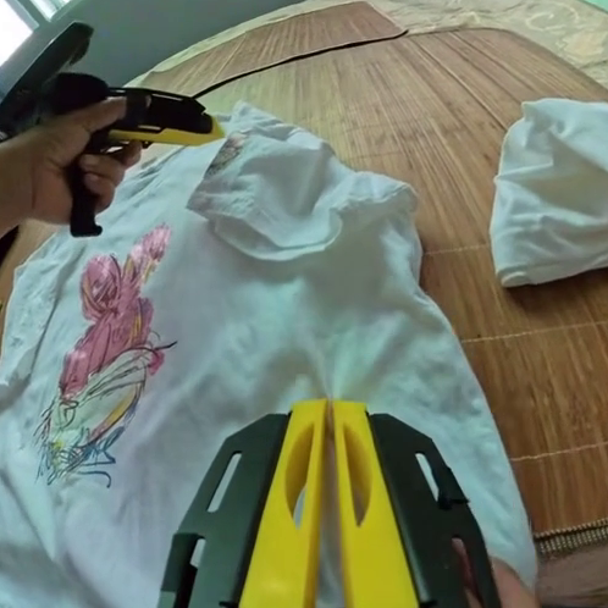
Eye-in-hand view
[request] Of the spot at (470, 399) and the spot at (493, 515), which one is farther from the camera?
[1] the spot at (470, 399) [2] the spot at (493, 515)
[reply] [1]
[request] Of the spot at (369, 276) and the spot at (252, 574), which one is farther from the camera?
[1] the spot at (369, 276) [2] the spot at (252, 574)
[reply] [1]
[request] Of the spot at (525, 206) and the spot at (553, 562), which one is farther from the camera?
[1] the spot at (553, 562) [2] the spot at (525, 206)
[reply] [2]
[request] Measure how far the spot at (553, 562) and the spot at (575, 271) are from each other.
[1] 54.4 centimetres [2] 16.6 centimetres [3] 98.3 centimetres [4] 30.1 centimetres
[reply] [2]
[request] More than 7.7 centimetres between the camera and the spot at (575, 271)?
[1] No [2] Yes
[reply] [2]
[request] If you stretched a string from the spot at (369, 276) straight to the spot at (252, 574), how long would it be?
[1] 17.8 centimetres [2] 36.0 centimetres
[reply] [1]
